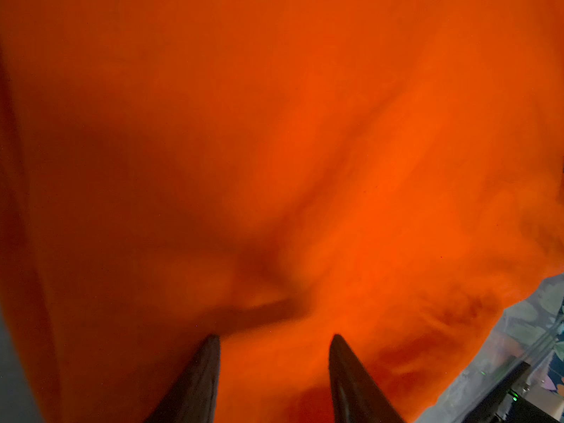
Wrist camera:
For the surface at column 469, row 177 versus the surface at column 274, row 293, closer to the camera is the surface at column 274, row 293.
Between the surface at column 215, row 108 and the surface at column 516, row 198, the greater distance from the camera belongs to the surface at column 516, row 198.
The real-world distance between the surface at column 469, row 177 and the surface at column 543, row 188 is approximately 8 cm.
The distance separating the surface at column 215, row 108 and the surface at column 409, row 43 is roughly 8 cm.
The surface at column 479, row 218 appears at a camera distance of 15 cm.
